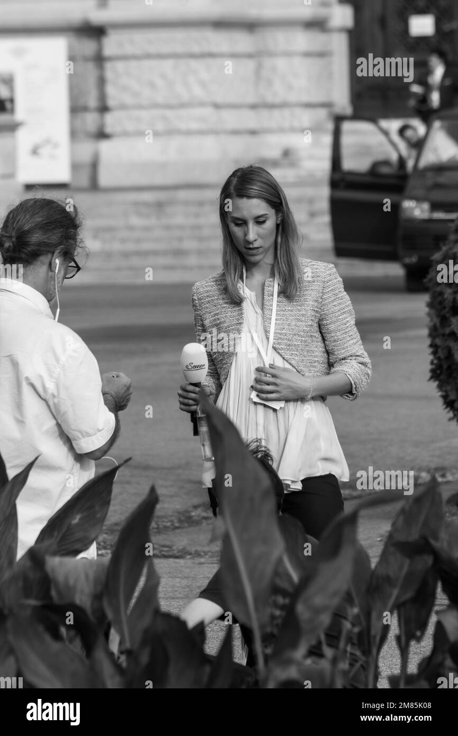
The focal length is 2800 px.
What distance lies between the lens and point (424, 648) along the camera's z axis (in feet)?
27.0

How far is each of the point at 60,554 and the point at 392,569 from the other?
62 cm

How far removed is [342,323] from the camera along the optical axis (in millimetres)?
7539

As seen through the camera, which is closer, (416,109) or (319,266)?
(319,266)

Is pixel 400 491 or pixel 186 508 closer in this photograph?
pixel 400 491

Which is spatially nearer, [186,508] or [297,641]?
[297,641]

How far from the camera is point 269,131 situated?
50.0m

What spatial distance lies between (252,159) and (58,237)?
42.3m

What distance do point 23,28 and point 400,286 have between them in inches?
724

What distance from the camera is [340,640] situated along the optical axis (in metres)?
4.26

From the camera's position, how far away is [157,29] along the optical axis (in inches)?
1938

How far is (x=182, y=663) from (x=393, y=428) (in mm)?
13167

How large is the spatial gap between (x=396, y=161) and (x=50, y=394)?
1203 inches

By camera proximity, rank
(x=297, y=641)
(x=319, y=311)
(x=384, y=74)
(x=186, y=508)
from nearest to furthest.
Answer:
(x=297, y=641) < (x=319, y=311) < (x=186, y=508) < (x=384, y=74)

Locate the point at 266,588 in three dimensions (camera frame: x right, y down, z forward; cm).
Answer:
(5, 29, 372)

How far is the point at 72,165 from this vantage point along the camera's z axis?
4959 cm

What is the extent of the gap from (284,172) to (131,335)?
2220cm

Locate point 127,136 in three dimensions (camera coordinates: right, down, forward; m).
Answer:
(-1.80, -4.08, 49.53)

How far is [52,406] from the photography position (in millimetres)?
6320

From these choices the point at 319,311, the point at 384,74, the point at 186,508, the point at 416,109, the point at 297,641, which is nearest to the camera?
the point at 297,641

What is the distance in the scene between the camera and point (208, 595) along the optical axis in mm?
6945

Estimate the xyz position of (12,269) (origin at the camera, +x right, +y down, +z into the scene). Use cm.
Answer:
(-51, -23, 657)

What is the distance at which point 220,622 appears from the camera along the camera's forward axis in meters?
9.42
